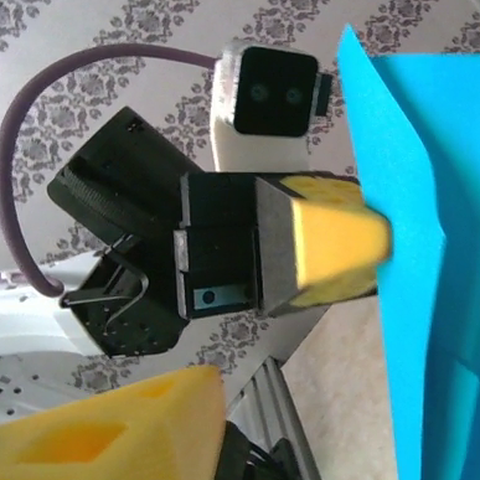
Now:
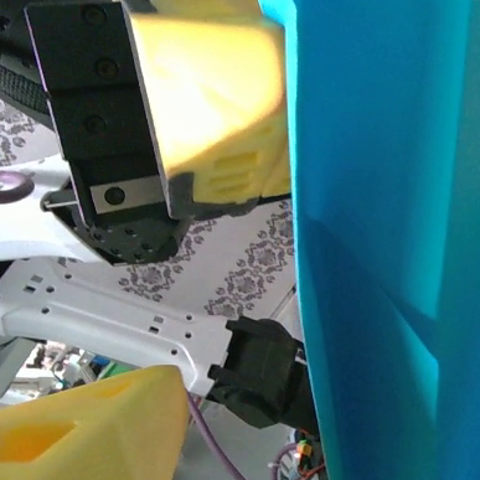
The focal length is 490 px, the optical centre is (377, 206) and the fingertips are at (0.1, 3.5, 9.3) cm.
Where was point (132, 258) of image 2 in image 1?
[132, 350]
